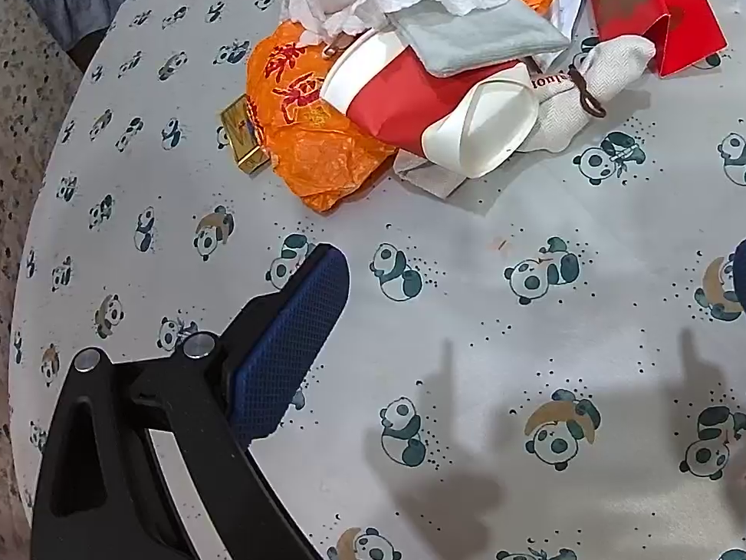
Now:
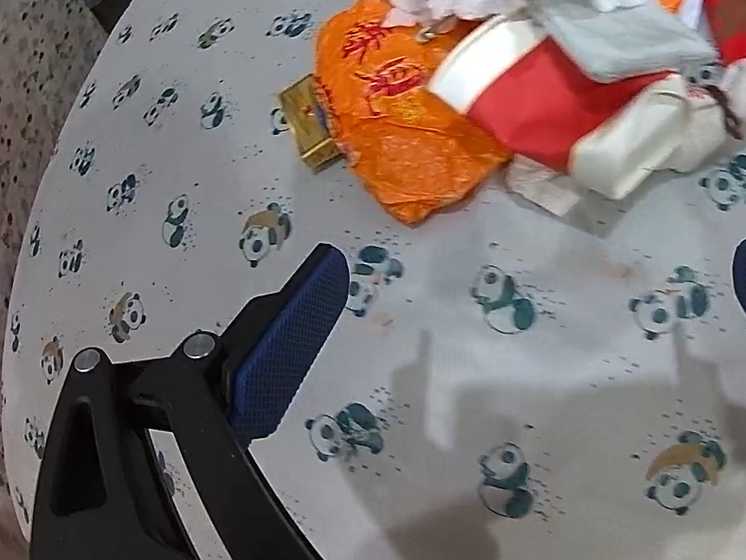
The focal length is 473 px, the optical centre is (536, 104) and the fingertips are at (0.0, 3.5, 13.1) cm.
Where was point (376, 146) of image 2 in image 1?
[291, 149]
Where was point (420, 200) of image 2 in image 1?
[326, 191]
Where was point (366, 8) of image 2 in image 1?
[284, 32]
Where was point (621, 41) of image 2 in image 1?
[468, 40]
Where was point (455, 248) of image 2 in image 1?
[358, 231]
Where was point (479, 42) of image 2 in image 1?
[355, 53]
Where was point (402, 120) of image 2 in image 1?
[311, 126]
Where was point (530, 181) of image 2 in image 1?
[412, 169]
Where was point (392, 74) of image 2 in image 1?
[302, 87]
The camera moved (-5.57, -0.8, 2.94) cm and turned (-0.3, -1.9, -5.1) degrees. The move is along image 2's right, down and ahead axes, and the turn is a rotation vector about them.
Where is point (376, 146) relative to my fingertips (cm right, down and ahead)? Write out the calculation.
Match in image 1: (291, 149)
Lens distortion: too large to triangulate
Estimated depth ≈ 21.4 cm
Right of the camera ≈ -7.6 cm
Down from the camera ≈ 2.0 cm
Offset = (right, down, depth) − fingertips = (-7.6, 2.0, 21.4) − (0.0, 3.5, 13.1) = (-7.6, -1.5, 8.3) cm
Between the fingers? no
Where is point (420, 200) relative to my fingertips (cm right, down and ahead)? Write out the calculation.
Match in image 1: (326, 191)
Lens distortion: too large to triangulate
Estimated depth ≈ 20.9 cm
Right of the camera ≈ -5.3 cm
Down from the camera ≈ 4.4 cm
Offset = (right, down, depth) − fingertips = (-5.3, 4.4, 20.9) − (0.0, 3.5, 13.1) = (-5.3, 0.9, 7.8) cm
Between the fingers? no
